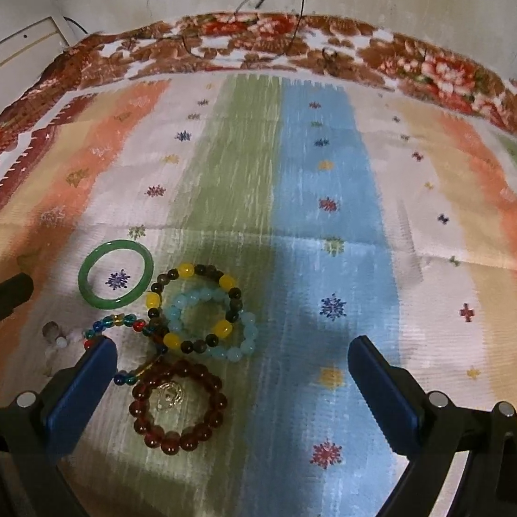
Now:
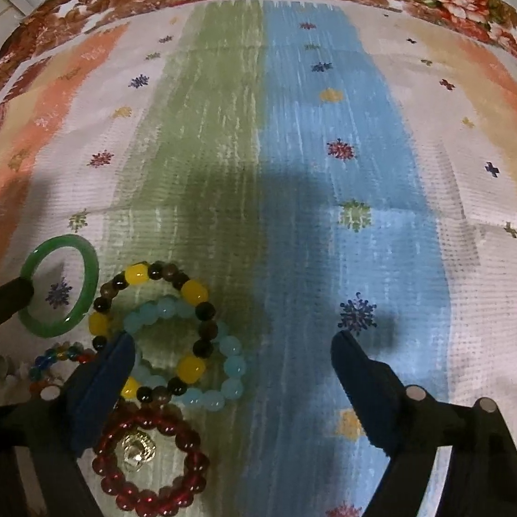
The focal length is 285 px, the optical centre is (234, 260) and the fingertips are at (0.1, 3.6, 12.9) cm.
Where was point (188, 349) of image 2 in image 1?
[220, 318]
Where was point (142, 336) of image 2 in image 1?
[186, 310]
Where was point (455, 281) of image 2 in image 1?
[403, 290]
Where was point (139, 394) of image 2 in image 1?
[183, 346]
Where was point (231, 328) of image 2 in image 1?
[249, 308]
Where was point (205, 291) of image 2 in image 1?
[236, 282]
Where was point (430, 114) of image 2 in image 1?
[398, 180]
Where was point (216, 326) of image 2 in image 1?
[241, 303]
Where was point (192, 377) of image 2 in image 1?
[223, 335]
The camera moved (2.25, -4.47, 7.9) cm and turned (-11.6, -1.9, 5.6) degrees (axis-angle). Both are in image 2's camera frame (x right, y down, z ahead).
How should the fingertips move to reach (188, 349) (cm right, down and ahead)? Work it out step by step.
In image 1: (220, 318)
Lens distortion: small
With the camera's turn undone = (220, 318) rotated by (11.6, 1.9, -5.6) degrees = (232, 260)
Disparity in y = 260 - 349 = -89 px
Pixels from centre = 260 - 260 = 0 px
Depth = (focal length × move down - pixels from centre × move ahead) / disparity = (285 × (-4.47) - 0 × 7.9) / (-89) = (-1273.95 - 0) / (-89) = -1273.95 / (-89) = 14.3 cm
Right of the camera ≈ -2.4 cm
Down from the camera ≈ 4.7 cm
Offset = (right, down, depth) - fingertips = (-2.4, 4.7, 14.3) - (0.1, 3.6, 12.9) = (-2.5, 1.1, 1.4) cm
Between the fingers? maybe
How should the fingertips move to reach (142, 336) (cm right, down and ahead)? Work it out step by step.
In image 1: (186, 310)
Lens distortion: small
With the camera's turn undone = (186, 310) rotated by (11.6, 1.9, -5.6) degrees = (199, 256)
Disparity in y = 256 - 336 = -80 px
Pixels from centre = 256 - 260 = -4 px
Depth = (focal length × move down - pixels from centre × move ahead) / disparity = (285 × (-4.47) - (-4) × 7.9) / (-80) = (-1273.95 - (-31.6)) / (-80) = -1242.35 / (-80) = 15.5 cm
Right of the camera ≈ -5.3 cm
Down from the camera ≈ 4.4 cm
Offset = (right, down, depth) - fingertips = (-5.3, 4.4, 15.5) - (0.1, 3.6, 12.9) = (-5.4, 0.8, 2.6) cm
Between the fingers? no
